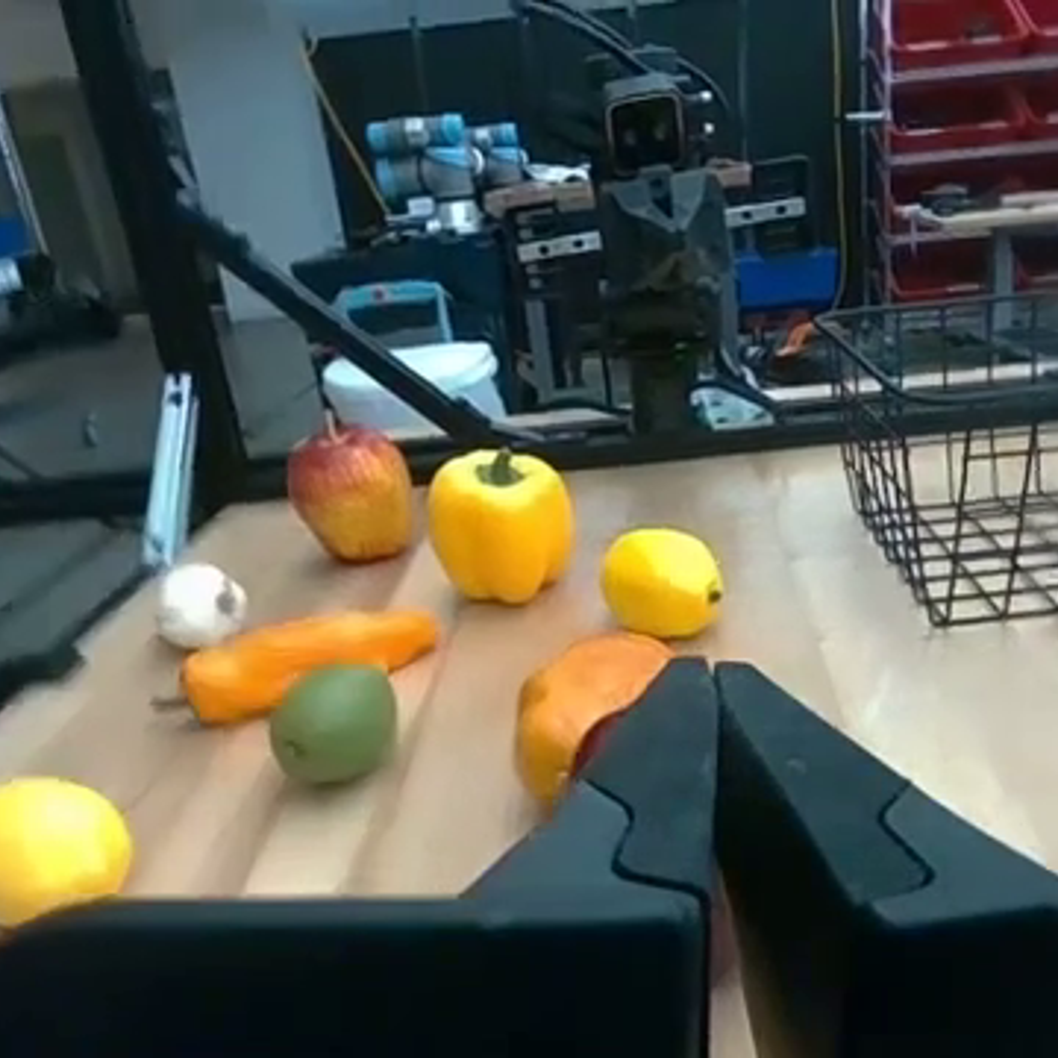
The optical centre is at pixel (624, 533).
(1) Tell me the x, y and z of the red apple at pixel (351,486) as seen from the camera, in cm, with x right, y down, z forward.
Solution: (-17.3, -2.9, 58.5)
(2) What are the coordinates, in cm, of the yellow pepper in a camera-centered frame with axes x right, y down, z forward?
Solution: (-6.9, -0.3, 50.5)
